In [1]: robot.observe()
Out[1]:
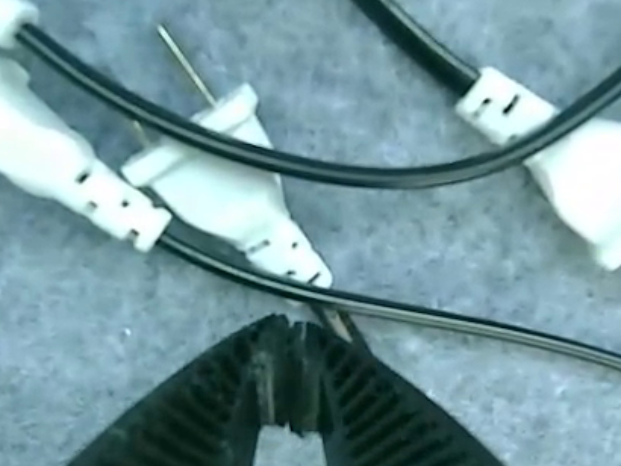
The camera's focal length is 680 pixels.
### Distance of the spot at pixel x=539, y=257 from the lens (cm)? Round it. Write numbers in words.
Thirteen centimetres

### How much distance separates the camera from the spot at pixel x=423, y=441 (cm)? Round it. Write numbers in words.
Ten centimetres

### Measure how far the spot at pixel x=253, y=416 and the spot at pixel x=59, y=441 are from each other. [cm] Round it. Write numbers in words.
Six centimetres

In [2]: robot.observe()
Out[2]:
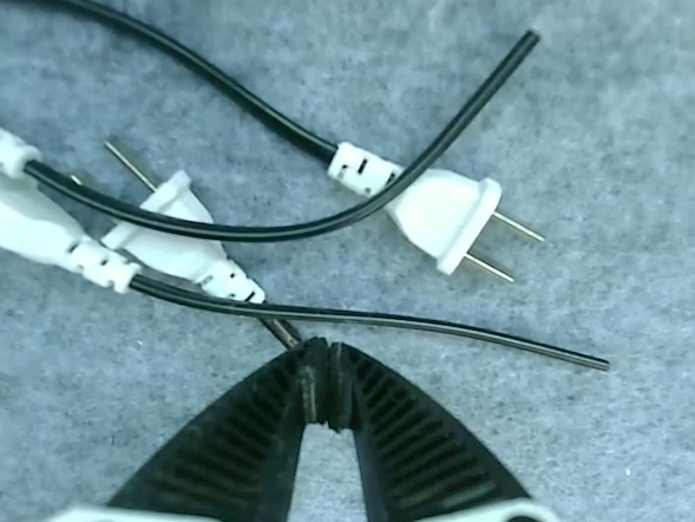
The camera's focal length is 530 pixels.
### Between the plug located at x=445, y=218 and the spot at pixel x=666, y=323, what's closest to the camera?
The plug located at x=445, y=218

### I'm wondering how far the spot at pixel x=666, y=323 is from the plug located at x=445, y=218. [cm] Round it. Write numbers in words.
Eight centimetres

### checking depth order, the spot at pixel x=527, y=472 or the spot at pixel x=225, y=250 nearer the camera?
The spot at pixel x=225, y=250

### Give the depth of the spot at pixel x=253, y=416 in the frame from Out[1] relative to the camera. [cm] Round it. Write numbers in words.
Eleven centimetres

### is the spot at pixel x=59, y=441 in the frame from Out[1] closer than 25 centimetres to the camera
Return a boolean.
True

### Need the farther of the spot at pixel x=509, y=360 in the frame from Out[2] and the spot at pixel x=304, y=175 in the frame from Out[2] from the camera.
The spot at pixel x=509, y=360 in the frame from Out[2]

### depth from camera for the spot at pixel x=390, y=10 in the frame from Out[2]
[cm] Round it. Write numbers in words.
Twelve centimetres

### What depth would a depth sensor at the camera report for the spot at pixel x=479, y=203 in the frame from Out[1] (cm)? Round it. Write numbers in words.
Thirteen centimetres

